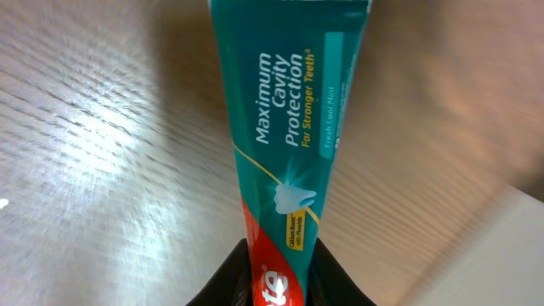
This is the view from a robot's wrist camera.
Query: Distance from the surface at x=215, y=48 to the tube seen at x=289, y=127 in millimeters? Leave out the unit.
Result: 54
Query: The surface at x=215, y=48 closer than the tube seen at x=289, y=127?
Result: Nope.
Query: Does the surface at x=393, y=267 or the surface at x=420, y=167 sit farther from the camera?
Result: surface at x=393, y=267
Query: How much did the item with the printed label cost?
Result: Can't tell from the photo.
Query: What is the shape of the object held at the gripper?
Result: It is long and narrow, tapering from a wider top toward the gripper.
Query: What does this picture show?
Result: A green and red toothpaste tube is held by dark gripper tips above a blurry brownish surface with soft reflections.
